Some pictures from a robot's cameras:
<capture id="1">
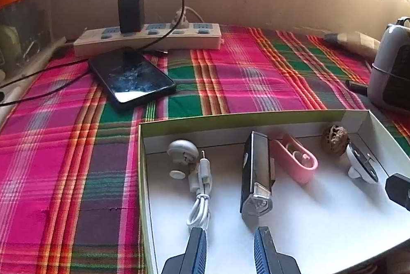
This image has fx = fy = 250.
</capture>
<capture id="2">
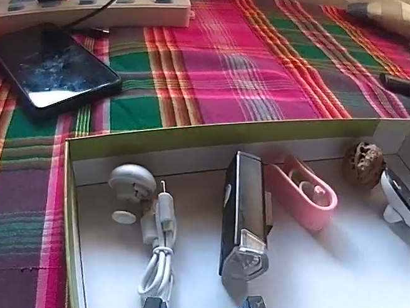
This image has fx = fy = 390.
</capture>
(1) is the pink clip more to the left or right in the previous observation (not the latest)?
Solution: Right
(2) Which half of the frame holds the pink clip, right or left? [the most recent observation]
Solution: Right
